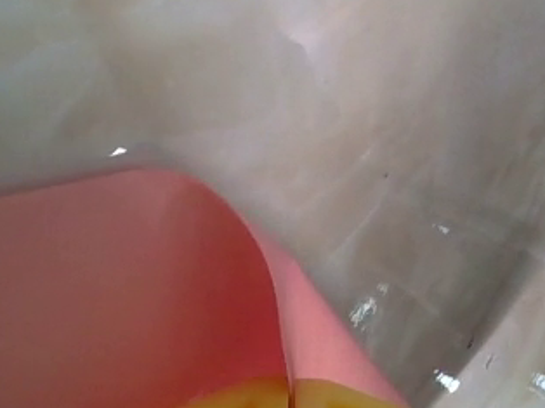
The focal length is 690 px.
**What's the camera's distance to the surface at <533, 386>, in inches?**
About 9.9 inches from the camera.

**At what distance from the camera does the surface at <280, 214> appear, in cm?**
10.3 centimeters from the camera.

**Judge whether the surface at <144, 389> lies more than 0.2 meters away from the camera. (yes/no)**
no

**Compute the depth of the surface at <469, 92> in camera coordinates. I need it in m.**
That's 0.132 meters.

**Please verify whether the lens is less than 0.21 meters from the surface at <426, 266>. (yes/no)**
yes

